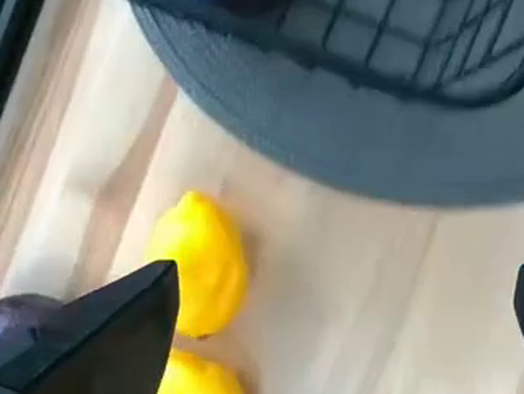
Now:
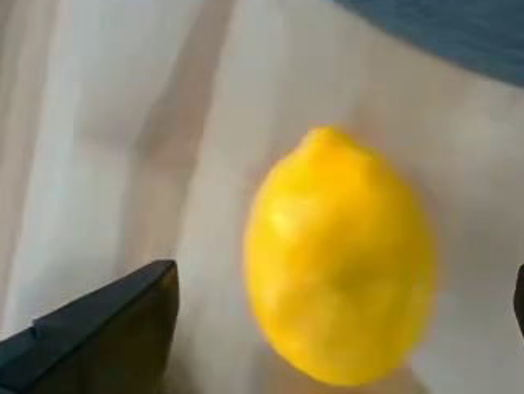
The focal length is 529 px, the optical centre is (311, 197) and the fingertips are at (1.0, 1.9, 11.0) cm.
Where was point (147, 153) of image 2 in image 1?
[103, 200]
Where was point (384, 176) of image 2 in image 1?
[225, 224]
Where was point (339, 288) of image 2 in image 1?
[199, 280]
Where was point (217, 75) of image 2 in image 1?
[152, 160]
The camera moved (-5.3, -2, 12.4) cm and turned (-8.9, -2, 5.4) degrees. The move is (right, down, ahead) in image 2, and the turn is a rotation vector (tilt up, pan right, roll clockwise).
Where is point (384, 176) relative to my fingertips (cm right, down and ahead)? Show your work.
In image 1: (225, 224)
Lens distortion: small
Corrected for the turn = (225, 224) rotated by (8.9, 2, -5.4) degrees = (243, 149)
Parallax in x = 243 - 384 = -141 px
Pixels from centre = 243 - 311 = -68 px
Depth = (focal length * move right - pixels from centre * move ahead) / parallax = (529 * (-5.3) - (-68) * 12.4) / (-141) = (-2803.7 - (-843.2)) / (-141) = -1960.5 / (-141) = 13.9 cm
Right of the camera = (x - centre x) * depth / focal length = (384 - 311) * 13.9 / 529 = 1.9 cm
Down from the camera = (y - centre y) * depth / focal length = (176 - 197) * 13.9 / 529 = -0.6 cm
Offset = (right, down, depth) - fingertips = (1.9, -0.6, 13.9) - (1.0, 1.9, 11.0) = (0.9, -2.5, 2.9) cm
Between the fingers? no
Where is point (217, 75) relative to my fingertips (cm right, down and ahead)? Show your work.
In image 1: (152, 160)
Lens distortion: small
Corrected for the turn = (152, 160) rotated by (8.9, 2, -5.4) degrees = (162, 91)
Parallax in x = 162 - 217 = -55 px
Pixels from centre = 162 - 311 = -149 px
Depth = (focal length * move right - pixels from centre * move ahead) / parallax = (529 * (-5.3) - (-149) * 12.4) / (-55) = (-2803.7 - (-1847.6)) / (-55) = -956.1 / (-55) = 17.4 cm
Right of the camera = (x - centre x) * depth / focal length = (217 - 311) * 17.4 / 529 = -3.1 cm
Down from the camera = (y - centre y) * depth / focal length = (75 - 197) * 17.4 / 529 = -4.0 cm
Offset = (right, down, depth) - fingertips = (-3.1, -4.0, 17.4) - (1.0, 1.9, 11.0) = (-4.1, -5.9, 6.4) cm
Between the fingers? no
